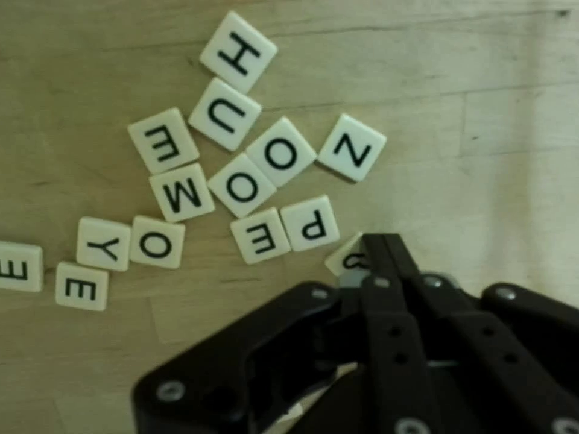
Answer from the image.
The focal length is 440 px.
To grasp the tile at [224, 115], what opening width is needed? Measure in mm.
about 19 mm
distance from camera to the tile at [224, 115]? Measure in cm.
about 14.9 cm
